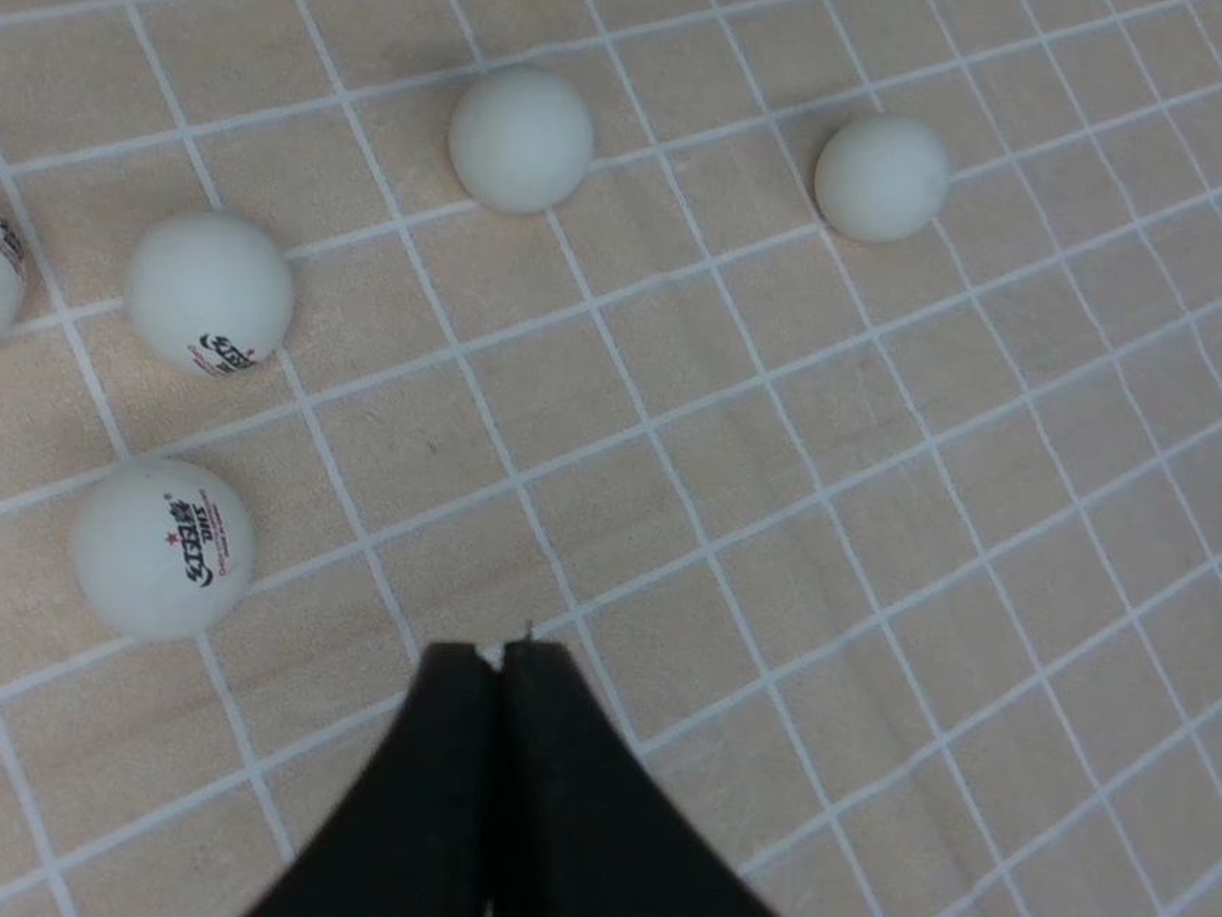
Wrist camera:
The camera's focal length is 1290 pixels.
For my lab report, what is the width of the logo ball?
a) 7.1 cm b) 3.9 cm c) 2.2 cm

b)

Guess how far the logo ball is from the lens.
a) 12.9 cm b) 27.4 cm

b)

